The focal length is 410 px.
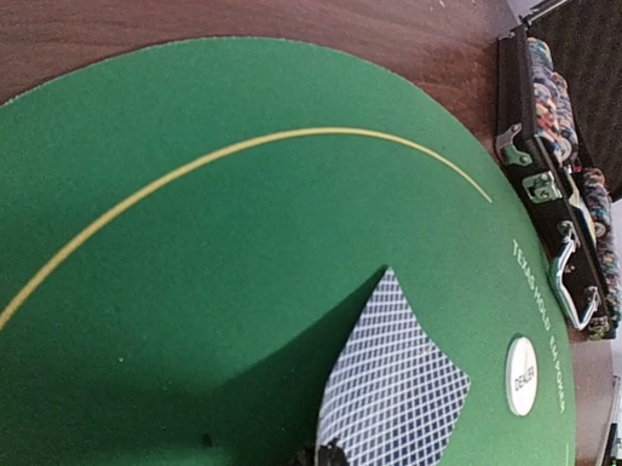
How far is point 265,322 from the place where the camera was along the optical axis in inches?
4.12

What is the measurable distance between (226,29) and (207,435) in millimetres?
120

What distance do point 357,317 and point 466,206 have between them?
10.5cm

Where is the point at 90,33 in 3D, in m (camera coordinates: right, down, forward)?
(-0.058, -0.054, 0.089)

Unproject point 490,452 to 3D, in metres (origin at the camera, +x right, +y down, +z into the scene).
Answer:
(0.092, 0.111, 0.173)

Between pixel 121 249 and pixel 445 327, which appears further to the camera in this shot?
pixel 445 327

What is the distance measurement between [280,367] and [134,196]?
57mm

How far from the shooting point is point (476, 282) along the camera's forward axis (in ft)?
0.62

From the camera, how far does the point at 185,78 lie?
10.4cm

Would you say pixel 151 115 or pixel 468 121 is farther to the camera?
pixel 468 121

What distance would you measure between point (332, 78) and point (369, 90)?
0.02 metres

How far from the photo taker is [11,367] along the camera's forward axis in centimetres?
6.2

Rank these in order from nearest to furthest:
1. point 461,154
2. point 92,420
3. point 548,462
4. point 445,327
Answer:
point 92,420, point 445,327, point 461,154, point 548,462

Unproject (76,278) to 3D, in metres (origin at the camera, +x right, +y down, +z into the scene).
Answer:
(-0.049, 0.009, 0.075)

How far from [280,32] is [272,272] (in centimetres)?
9.0

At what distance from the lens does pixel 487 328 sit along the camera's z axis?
0.623ft

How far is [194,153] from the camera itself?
0.334ft

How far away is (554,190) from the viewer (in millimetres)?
252

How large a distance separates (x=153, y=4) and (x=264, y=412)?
0.12 meters

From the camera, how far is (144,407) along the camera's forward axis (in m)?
0.08

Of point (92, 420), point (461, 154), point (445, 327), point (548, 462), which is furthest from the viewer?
point (548, 462)

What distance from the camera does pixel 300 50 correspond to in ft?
0.46

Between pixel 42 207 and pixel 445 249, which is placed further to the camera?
pixel 445 249
